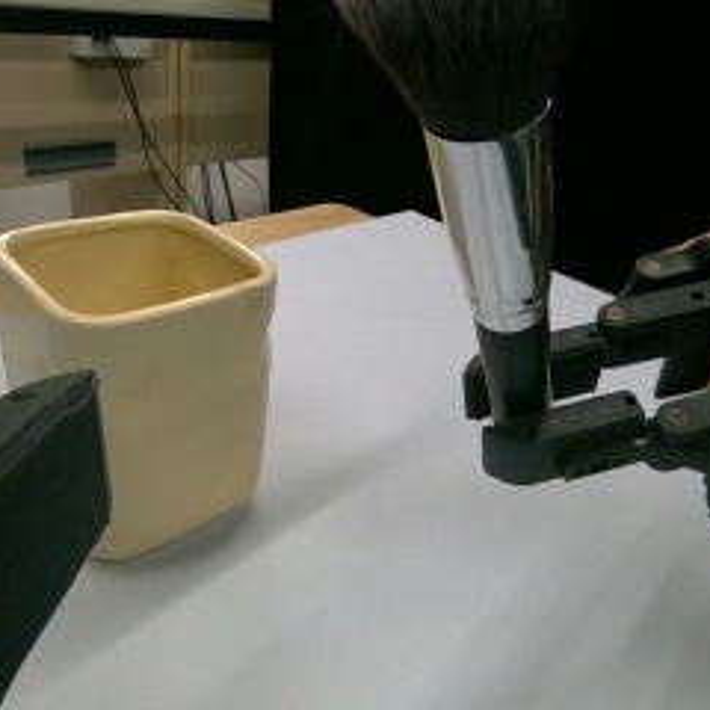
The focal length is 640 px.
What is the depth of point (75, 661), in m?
0.21
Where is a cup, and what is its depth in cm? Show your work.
Pixel: (167, 282)
Edges: (125, 213), (166, 539)
Size in pixels = √((166 - 125)² + (539 - 213)²) = 329 px
Real size ≈ 13.0 cm
Distance from the camera = focal length × real size / size in pixels = 640 × 13.0 / 329 = 25.3 cm
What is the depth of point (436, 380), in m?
0.39
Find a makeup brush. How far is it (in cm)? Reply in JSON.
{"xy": [468, 54], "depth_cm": 8.5}
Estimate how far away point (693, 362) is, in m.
0.20
